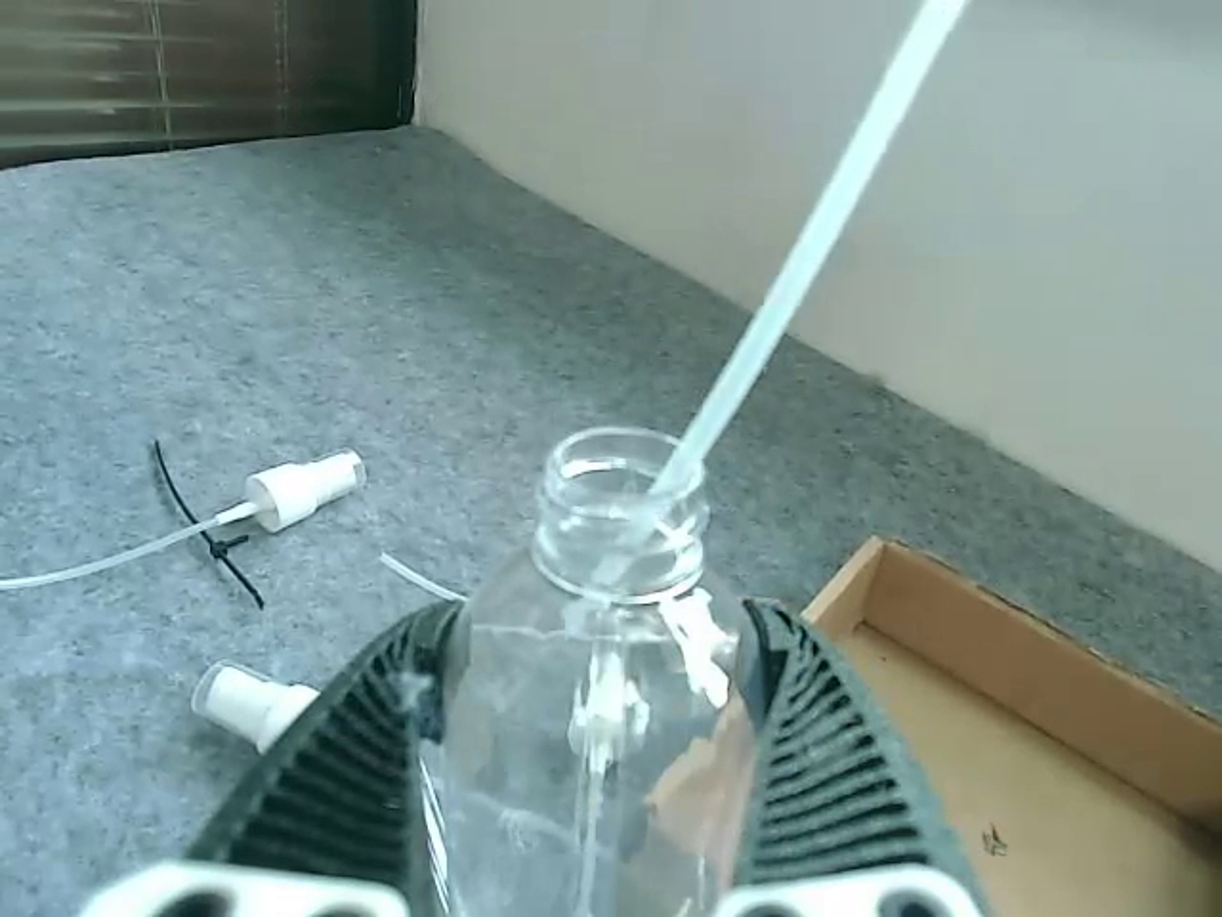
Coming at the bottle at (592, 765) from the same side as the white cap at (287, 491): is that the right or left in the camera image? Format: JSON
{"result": "left"}
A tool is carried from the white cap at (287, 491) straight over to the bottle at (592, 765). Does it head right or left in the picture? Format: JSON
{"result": "right"}
